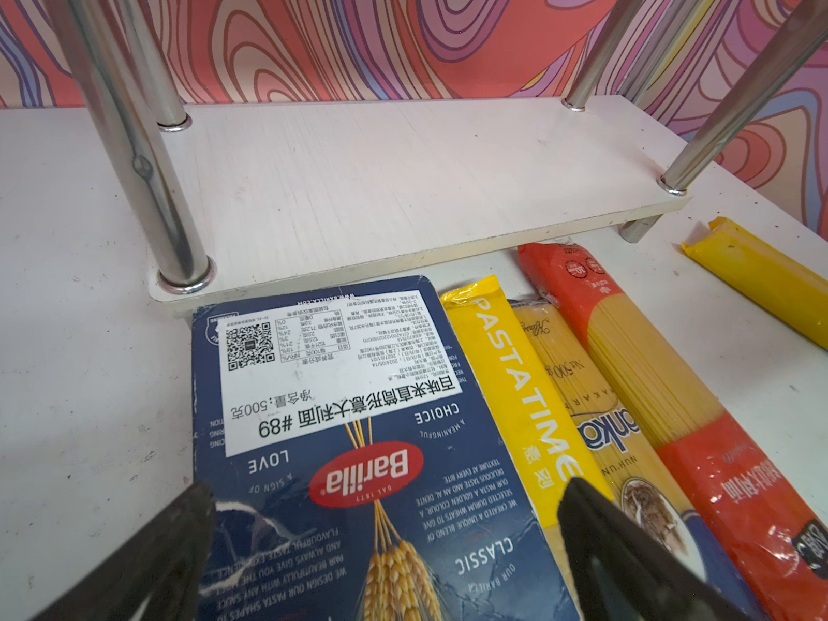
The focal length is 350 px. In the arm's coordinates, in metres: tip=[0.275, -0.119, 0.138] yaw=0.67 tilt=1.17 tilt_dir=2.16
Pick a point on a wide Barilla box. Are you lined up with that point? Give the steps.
Wide Barilla box: at (377, 520)
Spot straight below the gripper: (359, 537)
Gap right in the picture ≈ 0.007 m
Gap up in the picture ≈ 0.006 m
Picture right, in the arm's axes = (cos(yaw), sin(yaw)) = (cos(0.67), sin(0.67)) = (0.784, 0.621)
Picture up, in the arm's axes = (-sin(yaw), cos(yaw)) = (-0.621, 0.784)
Move = gap right × picture right + gap up × picture up = 0.007 × (0.784, 0.621) + 0.006 × (-0.621, 0.784) = (0.002, 0.009) m
Goal = tip + move = (0.275, -0.119) + (0.002, 0.009) = (0.277, -0.110) m
Length of the move = √(0.002² + 0.009²) = 0.009 m
Lined up (within 0.02 m)? 0.009 < 0.02, so yes
